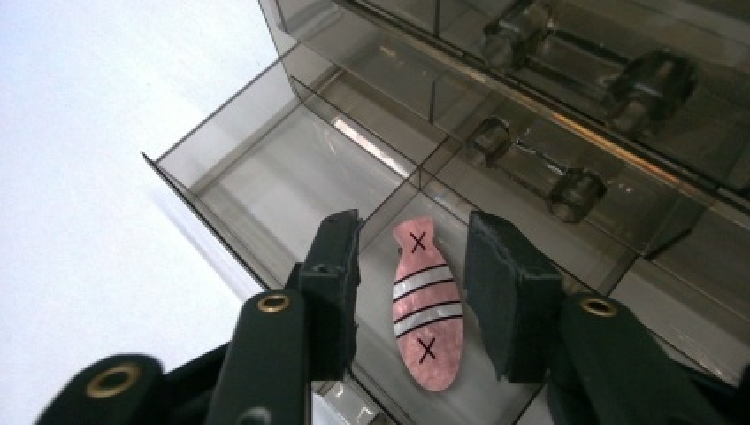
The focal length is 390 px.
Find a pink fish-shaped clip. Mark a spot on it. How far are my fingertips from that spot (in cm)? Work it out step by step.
Where the fingertips would meet: pixel (404, 241), depth ≈ 11.2 cm
Pink fish-shaped clip: pixel (428, 312), depth ≈ 11.2 cm
Ahead = object depth - fingertip depth = 11.2 - 11.2 = 0.0 cm
Right of the fingertips ≈ 0.7 cm
Down from the fingertips ≈ 2.0 cm
Distance = sqrt(ahead^2 + right^2 + down^2) = sqrt(0.0^2 + 0.7^2 + 2.0^2) = 2.1 cm
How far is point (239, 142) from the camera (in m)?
0.168
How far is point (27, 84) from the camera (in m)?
0.209
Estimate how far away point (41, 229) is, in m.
0.166
